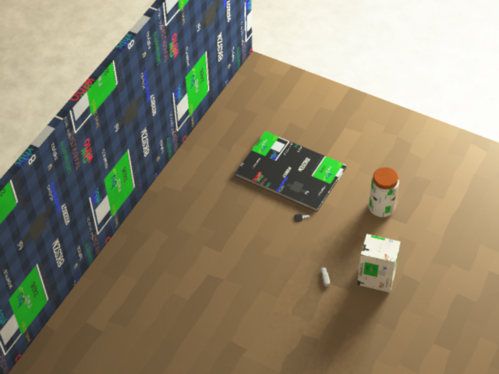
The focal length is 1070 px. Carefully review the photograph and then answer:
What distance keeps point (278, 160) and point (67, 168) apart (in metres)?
0.653

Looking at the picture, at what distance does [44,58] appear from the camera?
13.282 feet

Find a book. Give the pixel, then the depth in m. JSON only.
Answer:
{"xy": [291, 171], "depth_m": 2.748}

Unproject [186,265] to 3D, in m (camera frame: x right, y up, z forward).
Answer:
(-0.153, -0.190, 2.590)

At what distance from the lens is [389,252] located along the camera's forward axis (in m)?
2.445

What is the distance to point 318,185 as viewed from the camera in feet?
8.917

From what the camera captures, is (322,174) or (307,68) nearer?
(322,174)

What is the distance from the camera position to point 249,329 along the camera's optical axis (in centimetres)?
247.5

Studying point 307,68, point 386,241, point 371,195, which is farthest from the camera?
point 307,68

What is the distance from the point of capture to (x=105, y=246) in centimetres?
262.8

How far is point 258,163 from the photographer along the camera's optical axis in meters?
2.766

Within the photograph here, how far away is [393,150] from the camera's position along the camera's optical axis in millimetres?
2802

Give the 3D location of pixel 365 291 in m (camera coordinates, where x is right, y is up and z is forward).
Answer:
(0.275, -0.248, 2.535)

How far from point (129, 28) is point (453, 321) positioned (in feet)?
6.974

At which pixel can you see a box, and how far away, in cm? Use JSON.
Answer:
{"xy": [378, 262], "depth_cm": 245.0}

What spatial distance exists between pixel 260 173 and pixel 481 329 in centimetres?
68.4

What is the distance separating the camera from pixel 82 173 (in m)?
2.391

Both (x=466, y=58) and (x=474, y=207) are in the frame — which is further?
(x=466, y=58)

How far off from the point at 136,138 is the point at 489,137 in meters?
1.634
